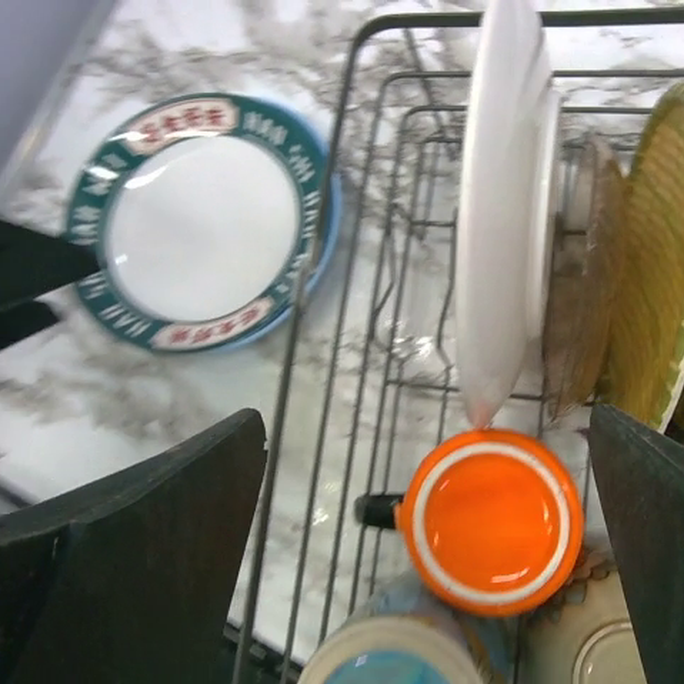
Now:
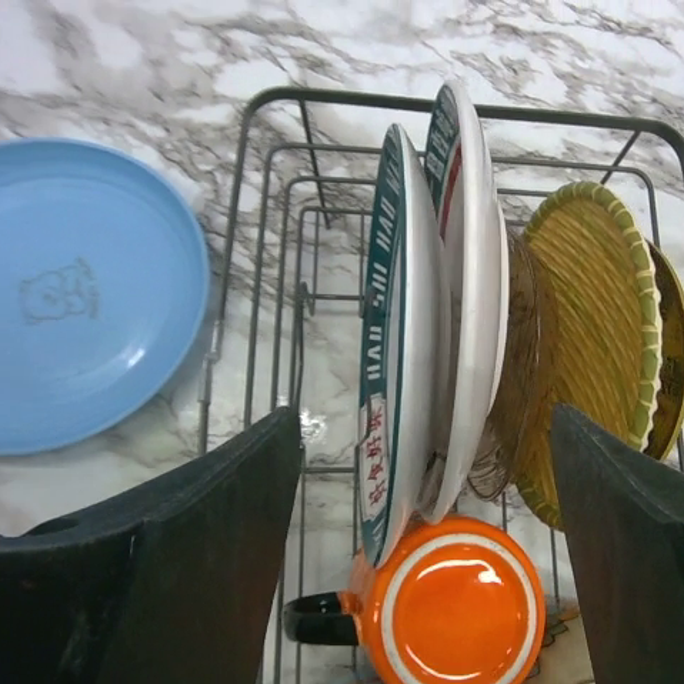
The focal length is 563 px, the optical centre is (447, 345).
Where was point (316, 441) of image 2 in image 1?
[420, 360]
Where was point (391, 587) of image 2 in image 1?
[427, 480]
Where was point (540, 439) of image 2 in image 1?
[609, 368]
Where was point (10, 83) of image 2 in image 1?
[213, 46]
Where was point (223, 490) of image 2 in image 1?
on the gripper
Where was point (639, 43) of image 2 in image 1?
out of view
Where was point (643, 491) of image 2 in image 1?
on the gripper
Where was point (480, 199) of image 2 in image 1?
[482, 89]
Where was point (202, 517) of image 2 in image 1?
on the gripper
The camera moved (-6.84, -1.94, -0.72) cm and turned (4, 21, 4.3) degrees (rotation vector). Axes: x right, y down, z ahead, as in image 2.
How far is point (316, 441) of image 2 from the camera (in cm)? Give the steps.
Match in image 1: (420, 360)
Lens distortion: small
With the camera's turn undone = (420, 360) rotated by (-4, -21, -4.3) degrees = (202, 414)
Parallax in x = 202 - 316 = -114 px
Pixels from centre = 202 - 447 = -245 px
Depth = (focal length * move right - pixels from centre * move ahead) / parallax = (563 * (-6.84) - (-245) * (-0.72)) / (-114) = (-3850.92 - 176.4) / (-114) = -4027.32 / (-114) = 35.3 cm
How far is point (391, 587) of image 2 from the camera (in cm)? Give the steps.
Match in image 1: (427, 480)
Lens distortion: small
With the camera's turn undone = (427, 480) rotated by (-4, -21, -4.3) degrees = (218, 546)
Parallax in x = 218 - 391 = -173 px
Pixels from centre = 218 - 447 = -229 px
Depth = (focal length * move right - pixels from centre * move ahead) / parallax = (563 * (-6.84) - (-229) * (-0.72)) / (-173) = (-3850.92 - 164.88) / (-173) = -4015.8 / (-173) = 23.2 cm
